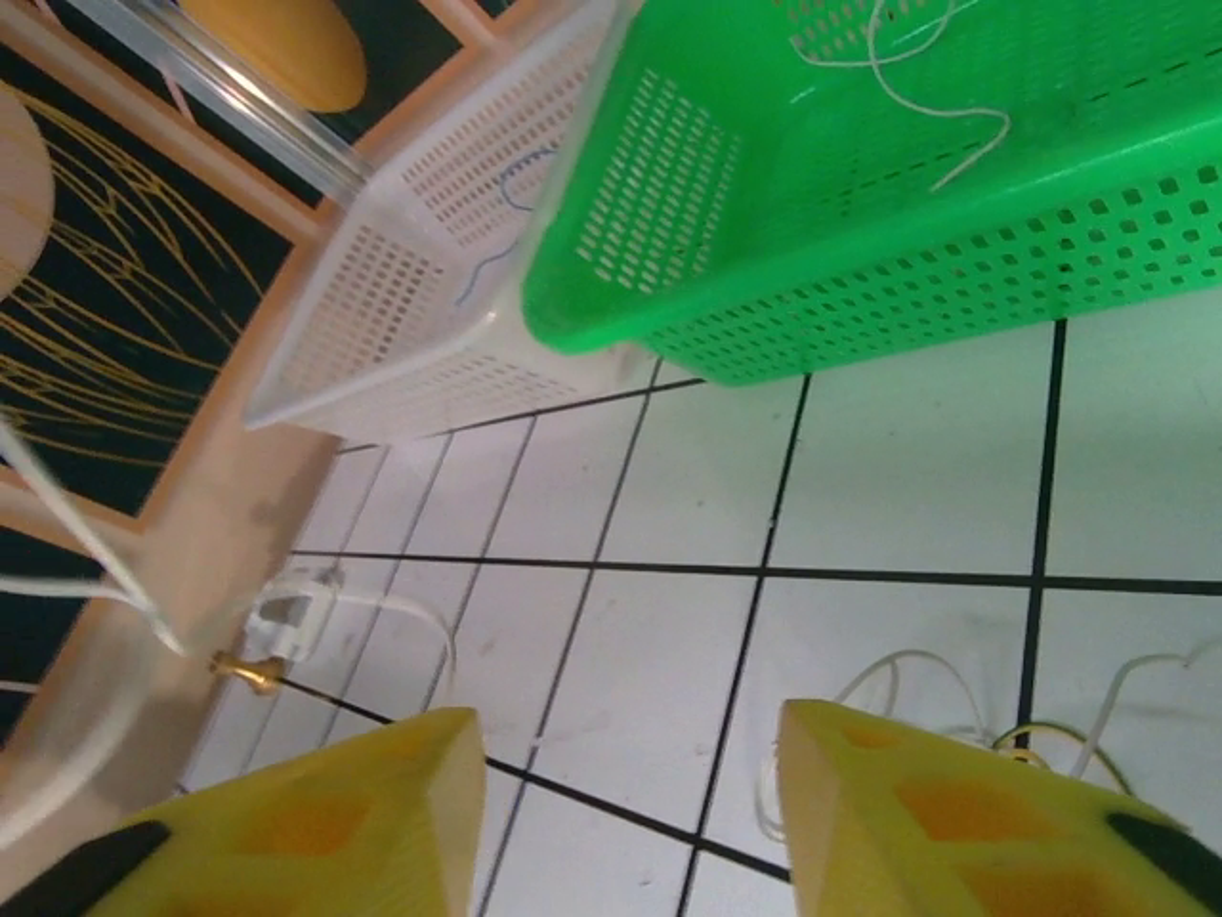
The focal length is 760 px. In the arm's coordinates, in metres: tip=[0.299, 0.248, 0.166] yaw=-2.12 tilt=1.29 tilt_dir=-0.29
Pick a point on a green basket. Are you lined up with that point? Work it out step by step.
Green basket: at (749, 228)
Going straight down, the gripper lands: below the picture
Error right in the picture ~ -0.027 m
Error up in the picture ~ 0.320 m
Picture right, in the arm's axes = (cos(yaw), sin(yaw)) = (cos(-2.12), sin(-2.12)) = (-0.522, -0.853)
Picture up, in the arm's axes = (-sin(yaw), cos(yaw)) = (0.853, -0.522)
Move = error right * picture right + error up * picture up = -0.027 * (-0.522, -0.853) + 0.320 * (0.853, -0.522) = (0.287, -0.144) m
Target = tip + move = (0.299, 0.248) + (0.287, -0.144) = (0.586, 0.104) m
Length of the move = sqrt(0.287**2 + (-0.144)**2) = 0.321 m
Lined up (within 0.02 m)? 0.321 >= 0.02, so no
